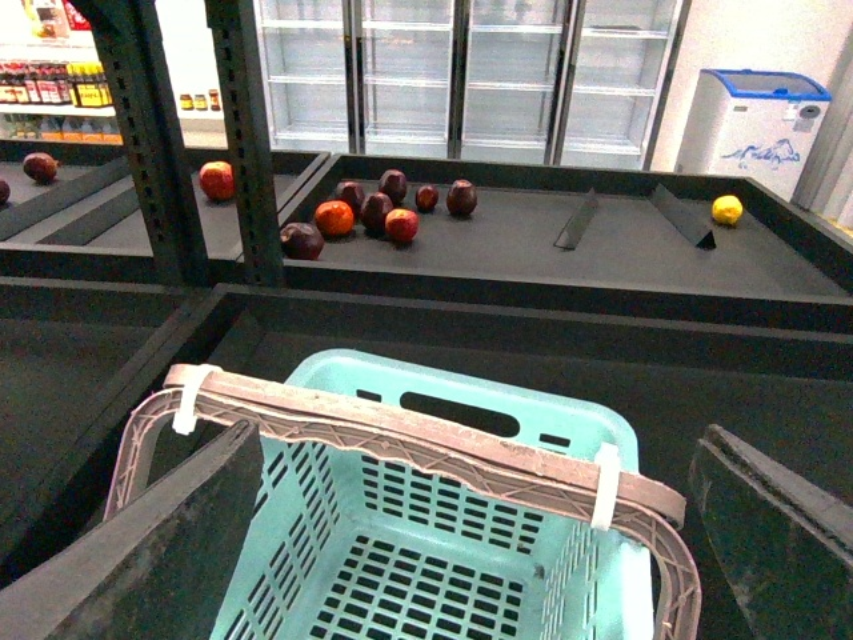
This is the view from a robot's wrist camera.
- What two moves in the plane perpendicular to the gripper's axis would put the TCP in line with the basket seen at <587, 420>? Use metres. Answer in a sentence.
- To line the gripper up with the basket seen at <587, 420> in its own frame, it should move 0.118 metres right and 0.204 metres down.
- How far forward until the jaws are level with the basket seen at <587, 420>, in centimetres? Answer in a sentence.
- The forward distance from the fingertips along the gripper's axis to the basket seen at <587, 420> is 24.6 centimetres.
